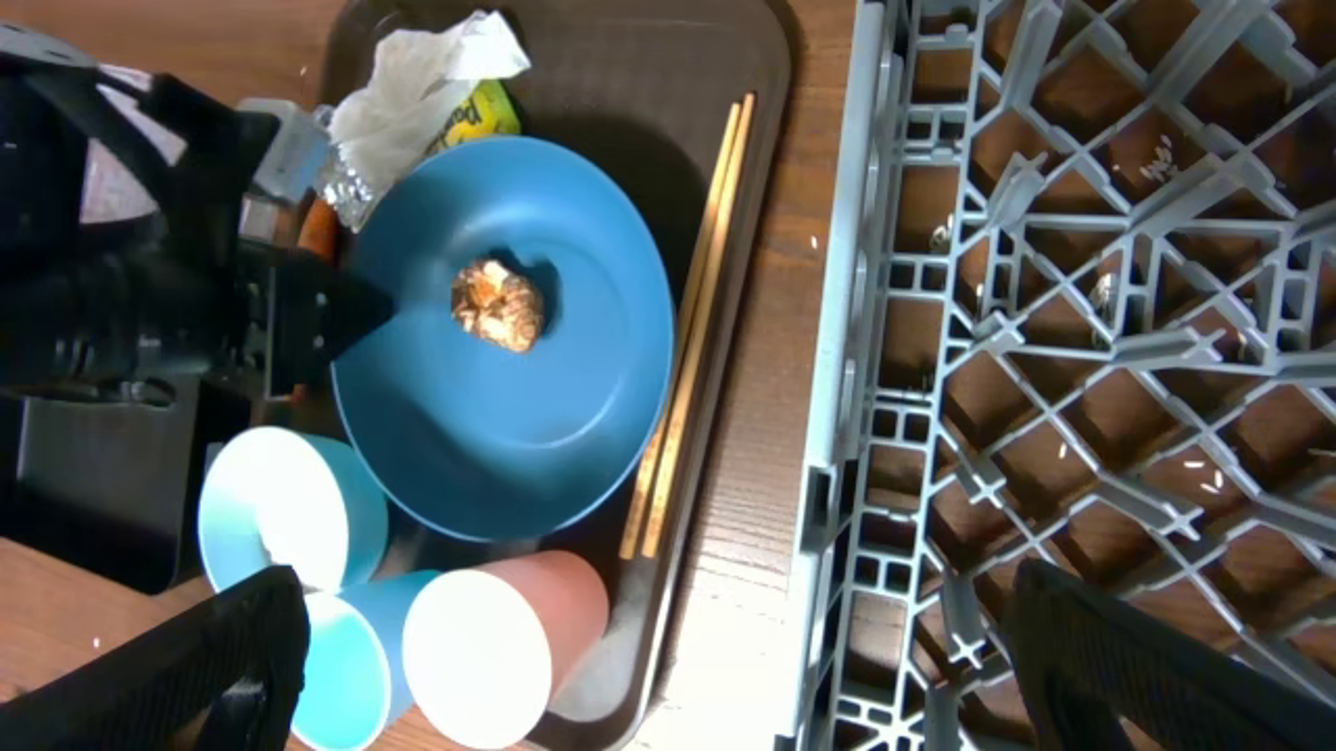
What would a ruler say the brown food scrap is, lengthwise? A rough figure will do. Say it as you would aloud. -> Two inches.
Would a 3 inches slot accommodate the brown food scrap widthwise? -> Yes.
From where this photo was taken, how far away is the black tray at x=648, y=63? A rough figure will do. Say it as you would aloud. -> Fourteen inches.
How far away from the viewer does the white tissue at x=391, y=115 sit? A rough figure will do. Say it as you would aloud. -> Fifteen inches.
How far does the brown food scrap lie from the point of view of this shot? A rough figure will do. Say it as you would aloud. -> Fourteen inches.
